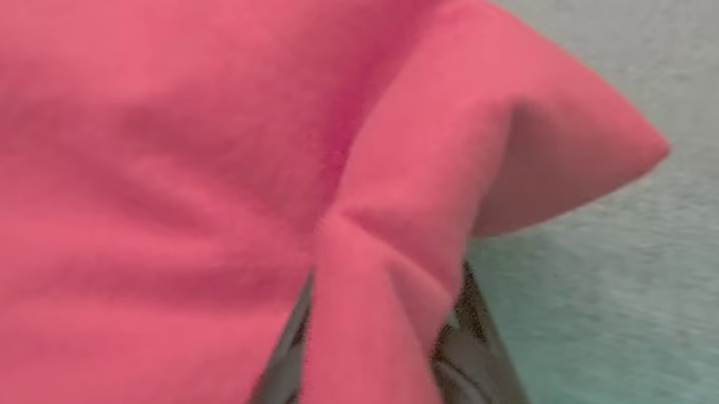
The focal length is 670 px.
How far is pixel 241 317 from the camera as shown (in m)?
0.100

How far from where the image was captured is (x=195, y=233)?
105 millimetres

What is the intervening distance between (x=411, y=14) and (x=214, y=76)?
34mm

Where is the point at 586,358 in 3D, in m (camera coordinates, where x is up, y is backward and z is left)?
(-0.028, -0.121, -0.041)

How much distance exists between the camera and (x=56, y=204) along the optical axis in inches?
4.36

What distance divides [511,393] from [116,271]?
6.3cm

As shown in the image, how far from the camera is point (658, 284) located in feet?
0.424

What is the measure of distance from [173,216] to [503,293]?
0.064 metres

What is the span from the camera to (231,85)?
10.9cm

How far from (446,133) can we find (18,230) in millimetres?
72

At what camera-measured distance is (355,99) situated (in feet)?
0.363

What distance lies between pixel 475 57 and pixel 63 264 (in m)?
0.070

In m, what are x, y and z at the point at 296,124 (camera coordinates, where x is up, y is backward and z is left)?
(0.013, -0.109, 0.010)

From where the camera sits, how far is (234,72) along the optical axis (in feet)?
0.358

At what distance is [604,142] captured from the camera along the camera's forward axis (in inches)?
3.82

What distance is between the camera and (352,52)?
4.35 inches

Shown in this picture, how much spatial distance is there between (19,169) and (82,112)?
0.016 metres

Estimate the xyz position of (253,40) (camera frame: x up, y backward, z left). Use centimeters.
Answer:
(2.7, -11.1, 1.7)
